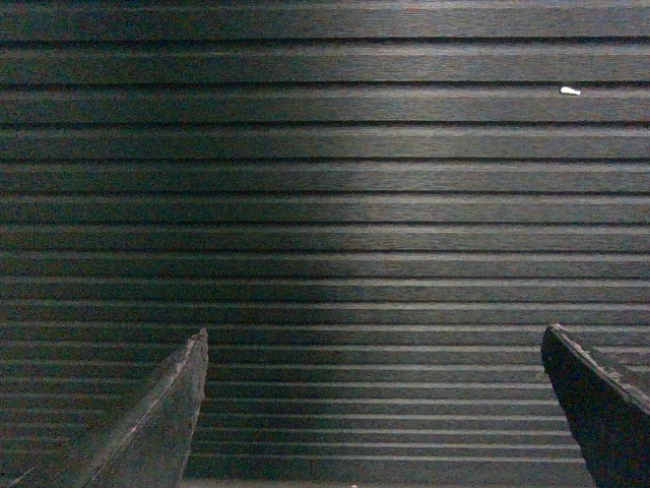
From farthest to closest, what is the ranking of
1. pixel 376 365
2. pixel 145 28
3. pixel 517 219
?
pixel 376 365 > pixel 517 219 > pixel 145 28

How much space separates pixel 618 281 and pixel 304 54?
27.3 cm

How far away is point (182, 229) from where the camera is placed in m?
0.281

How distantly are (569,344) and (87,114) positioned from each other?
0.274m

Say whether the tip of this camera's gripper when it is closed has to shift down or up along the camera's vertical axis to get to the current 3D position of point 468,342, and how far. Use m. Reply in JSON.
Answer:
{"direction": "down", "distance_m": 0.051}

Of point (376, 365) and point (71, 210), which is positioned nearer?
point (71, 210)

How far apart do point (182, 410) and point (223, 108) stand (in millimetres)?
197

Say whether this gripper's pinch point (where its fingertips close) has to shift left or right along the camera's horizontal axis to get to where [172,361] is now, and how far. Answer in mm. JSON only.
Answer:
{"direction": "left", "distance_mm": 44}

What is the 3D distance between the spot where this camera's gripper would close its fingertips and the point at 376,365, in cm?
26.0

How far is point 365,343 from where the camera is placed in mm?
335

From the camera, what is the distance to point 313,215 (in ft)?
0.900

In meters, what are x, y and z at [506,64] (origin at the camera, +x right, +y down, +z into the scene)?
(0.097, -0.105, 0.228)

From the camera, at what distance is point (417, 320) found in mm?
323

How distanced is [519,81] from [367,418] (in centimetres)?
30.4

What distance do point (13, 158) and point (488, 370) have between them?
1.261 feet

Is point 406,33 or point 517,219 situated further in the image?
point 517,219

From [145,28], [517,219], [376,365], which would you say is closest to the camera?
[145,28]

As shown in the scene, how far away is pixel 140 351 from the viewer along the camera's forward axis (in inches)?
13.29

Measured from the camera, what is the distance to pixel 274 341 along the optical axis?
1.091ft

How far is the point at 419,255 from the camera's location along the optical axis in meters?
0.293

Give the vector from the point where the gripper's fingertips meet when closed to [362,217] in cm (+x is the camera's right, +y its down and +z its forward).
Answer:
(1.0, -4.6, 17.4)

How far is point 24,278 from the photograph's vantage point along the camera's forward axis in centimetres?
30.9

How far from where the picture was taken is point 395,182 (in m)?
0.262

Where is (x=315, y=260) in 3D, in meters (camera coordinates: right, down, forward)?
(-0.013, 0.007, 0.293)

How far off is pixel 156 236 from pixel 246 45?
0.142 m

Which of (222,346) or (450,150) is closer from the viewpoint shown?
(450,150)

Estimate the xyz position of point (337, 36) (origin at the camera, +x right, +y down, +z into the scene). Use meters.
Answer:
(0.002, -0.117, 0.221)
